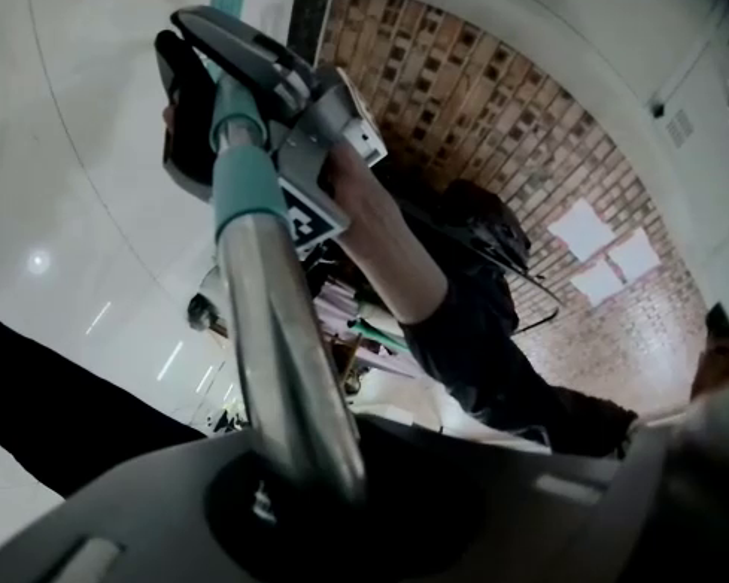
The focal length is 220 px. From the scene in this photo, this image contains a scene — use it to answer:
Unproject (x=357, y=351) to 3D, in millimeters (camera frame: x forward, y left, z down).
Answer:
(1247, 38, 338)

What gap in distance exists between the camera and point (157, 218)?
1.383 ft

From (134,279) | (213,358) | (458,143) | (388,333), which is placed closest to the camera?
(134,279)

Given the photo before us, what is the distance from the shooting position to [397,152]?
76.0 cm

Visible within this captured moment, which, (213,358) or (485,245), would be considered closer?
(485,245)

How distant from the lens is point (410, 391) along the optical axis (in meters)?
2.705

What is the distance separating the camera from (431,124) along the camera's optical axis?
65.3 centimetres

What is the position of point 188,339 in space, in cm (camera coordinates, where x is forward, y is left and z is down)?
(80.8, 78.3, 20.5)

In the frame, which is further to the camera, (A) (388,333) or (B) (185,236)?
(A) (388,333)

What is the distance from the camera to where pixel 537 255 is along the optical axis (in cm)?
90.1

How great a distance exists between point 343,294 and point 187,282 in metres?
0.809

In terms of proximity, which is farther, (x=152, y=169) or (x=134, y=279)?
(x=134, y=279)

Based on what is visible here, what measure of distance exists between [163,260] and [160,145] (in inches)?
12.97

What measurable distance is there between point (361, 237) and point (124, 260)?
0.605m

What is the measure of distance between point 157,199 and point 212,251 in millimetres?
351

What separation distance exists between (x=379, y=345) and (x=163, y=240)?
1.148 meters

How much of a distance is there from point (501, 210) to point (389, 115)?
1.530 feet

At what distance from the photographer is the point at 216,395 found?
58.99 inches

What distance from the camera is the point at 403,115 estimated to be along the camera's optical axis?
65.5cm

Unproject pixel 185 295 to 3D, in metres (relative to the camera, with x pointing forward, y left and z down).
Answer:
(0.683, 0.663, 0.005)

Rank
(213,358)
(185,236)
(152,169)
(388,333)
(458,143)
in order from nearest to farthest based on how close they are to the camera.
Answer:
(152,169) → (185,236) → (458,143) → (388,333) → (213,358)

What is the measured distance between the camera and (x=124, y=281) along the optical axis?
388mm

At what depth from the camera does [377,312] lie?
845 mm
